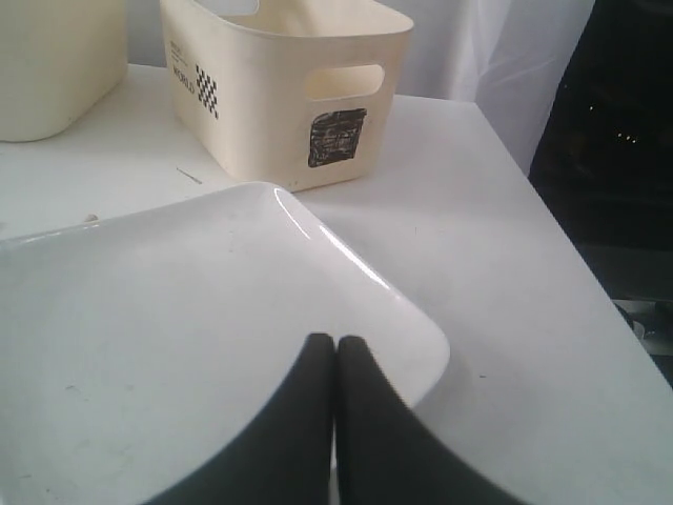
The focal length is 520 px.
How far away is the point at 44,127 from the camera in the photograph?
20.02 inches

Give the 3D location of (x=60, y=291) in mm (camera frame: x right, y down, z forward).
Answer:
(-183, 41, 348)

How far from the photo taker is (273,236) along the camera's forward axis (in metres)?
0.425

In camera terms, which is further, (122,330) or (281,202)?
(281,202)

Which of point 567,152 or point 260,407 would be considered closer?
point 260,407

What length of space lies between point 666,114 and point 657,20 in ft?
0.648

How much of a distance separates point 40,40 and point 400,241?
0.354 metres

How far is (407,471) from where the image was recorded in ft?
0.207

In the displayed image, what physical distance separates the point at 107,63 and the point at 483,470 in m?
0.567

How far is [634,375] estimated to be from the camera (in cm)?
35.4

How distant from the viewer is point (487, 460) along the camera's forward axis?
0.957ft

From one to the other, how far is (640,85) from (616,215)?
0.860 ft

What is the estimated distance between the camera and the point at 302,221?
435 mm

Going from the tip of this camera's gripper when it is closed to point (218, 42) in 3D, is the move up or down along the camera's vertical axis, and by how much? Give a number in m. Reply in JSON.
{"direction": "up", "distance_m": 0.174}

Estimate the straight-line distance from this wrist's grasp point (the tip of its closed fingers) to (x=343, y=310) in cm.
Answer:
24.8

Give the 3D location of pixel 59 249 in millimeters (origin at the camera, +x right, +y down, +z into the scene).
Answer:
(-192, 14, 365)

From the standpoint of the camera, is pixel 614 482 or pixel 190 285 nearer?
pixel 614 482

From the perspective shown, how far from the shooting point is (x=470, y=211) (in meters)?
0.507

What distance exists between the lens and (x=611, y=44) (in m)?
0.969

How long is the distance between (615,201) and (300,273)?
0.851 metres

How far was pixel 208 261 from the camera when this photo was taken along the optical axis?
0.392 m

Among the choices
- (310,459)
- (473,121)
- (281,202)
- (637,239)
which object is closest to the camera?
(310,459)

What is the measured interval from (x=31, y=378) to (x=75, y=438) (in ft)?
0.166

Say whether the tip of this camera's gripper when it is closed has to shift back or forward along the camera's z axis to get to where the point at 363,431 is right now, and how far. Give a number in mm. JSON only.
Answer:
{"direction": "back", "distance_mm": 45}

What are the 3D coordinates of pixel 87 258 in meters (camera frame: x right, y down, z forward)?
(-0.176, 0.020, 0.373)

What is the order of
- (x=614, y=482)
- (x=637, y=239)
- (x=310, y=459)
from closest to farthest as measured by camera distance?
(x=310, y=459) → (x=614, y=482) → (x=637, y=239)

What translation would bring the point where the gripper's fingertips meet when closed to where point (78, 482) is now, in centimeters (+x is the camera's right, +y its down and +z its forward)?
(-12.6, 8.8, 13.3)
